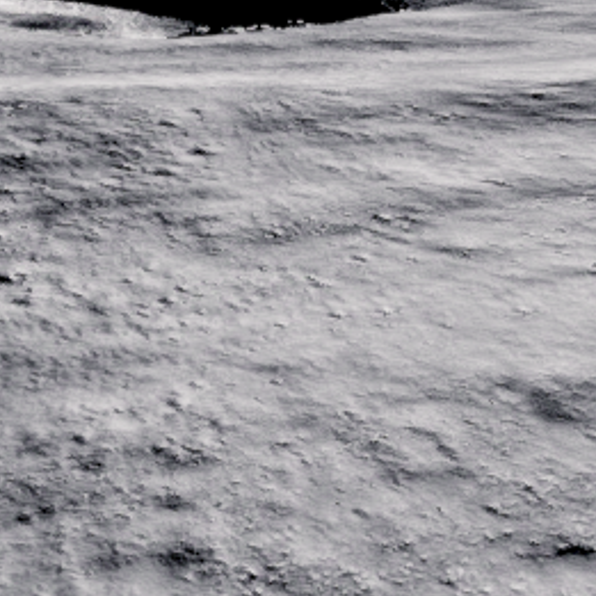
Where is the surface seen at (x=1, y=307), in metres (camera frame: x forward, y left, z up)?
(19.69, 7.76, -0.08)

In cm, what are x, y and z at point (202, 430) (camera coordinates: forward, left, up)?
(1359, 168, -220)

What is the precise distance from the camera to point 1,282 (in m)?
21.2

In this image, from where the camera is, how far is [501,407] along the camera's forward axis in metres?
13.1

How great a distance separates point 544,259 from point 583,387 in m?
6.69

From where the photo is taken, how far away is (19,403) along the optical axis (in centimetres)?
1522

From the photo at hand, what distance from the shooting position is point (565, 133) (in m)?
33.1

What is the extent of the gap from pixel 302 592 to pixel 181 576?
1664 mm

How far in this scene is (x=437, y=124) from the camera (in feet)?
117

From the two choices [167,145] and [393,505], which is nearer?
[393,505]

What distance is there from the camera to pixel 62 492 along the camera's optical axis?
12.5 m

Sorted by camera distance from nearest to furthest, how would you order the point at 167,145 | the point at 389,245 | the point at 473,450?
the point at 473,450, the point at 389,245, the point at 167,145

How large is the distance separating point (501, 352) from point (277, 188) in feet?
48.1

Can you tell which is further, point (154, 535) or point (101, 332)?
point (101, 332)

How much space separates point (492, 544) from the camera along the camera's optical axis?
33.7ft

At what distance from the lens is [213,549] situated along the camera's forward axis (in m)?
10.8

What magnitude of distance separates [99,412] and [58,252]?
32.2ft

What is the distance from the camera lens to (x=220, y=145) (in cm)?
3354

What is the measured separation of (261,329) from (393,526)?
7.11 metres

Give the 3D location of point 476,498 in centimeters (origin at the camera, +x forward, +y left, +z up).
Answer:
(1109, -256, -275)

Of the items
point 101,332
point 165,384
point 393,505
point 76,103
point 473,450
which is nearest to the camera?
point 393,505

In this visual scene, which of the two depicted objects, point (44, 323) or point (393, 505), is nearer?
point (393, 505)

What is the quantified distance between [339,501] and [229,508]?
1.63 m
